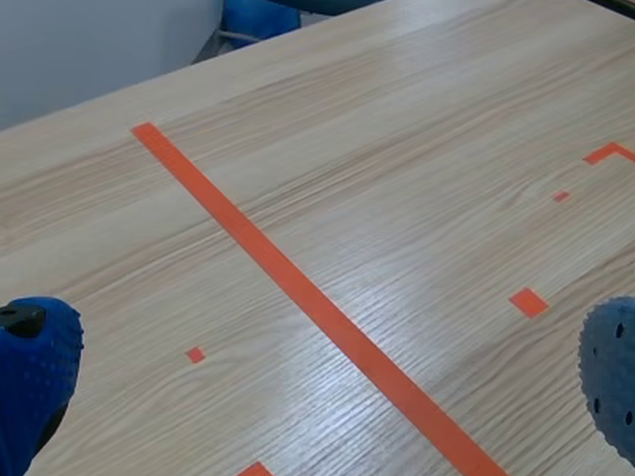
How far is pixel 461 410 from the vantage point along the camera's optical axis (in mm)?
354

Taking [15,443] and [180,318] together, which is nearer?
[15,443]

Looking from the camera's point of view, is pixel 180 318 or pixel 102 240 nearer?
pixel 180 318

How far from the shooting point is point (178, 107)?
56.6 cm

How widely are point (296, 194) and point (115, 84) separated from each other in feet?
3.794

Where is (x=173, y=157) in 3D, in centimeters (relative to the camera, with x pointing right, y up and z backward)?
(-11.8, 6.5, -51.3)

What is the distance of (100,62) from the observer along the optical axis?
1410mm

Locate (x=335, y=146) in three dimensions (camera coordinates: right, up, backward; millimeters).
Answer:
(14, 75, -534)

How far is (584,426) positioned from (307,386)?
15.8 centimetres

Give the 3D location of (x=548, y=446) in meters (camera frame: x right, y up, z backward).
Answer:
(0.127, -0.115, -0.340)

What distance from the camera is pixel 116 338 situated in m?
0.378

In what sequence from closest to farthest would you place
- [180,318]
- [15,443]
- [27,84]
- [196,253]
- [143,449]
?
[15,443] < [143,449] < [180,318] < [196,253] < [27,84]

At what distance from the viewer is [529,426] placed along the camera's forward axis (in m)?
0.349

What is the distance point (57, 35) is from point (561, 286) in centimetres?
114.2

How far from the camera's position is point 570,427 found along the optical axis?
1.147 ft

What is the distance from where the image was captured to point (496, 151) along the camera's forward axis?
53.9cm

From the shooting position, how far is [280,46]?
654mm

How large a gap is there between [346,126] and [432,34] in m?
0.200

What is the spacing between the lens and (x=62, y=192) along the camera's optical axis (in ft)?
1.559

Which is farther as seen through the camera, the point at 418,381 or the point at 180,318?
the point at 180,318

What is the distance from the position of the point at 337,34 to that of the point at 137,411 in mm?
474

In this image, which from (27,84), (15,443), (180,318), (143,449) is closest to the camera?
(15,443)

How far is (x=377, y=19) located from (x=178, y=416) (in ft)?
1.693
